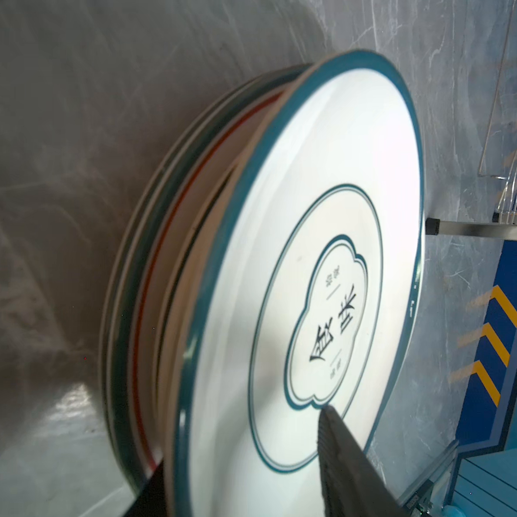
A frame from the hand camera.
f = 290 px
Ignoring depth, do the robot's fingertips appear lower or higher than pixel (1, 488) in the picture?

Higher.

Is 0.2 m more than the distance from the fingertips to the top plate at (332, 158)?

Yes.

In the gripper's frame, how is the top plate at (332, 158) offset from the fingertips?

0.024 m to the right, 0.070 m up, 0.046 m forward.

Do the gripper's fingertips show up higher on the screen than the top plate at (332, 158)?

No.

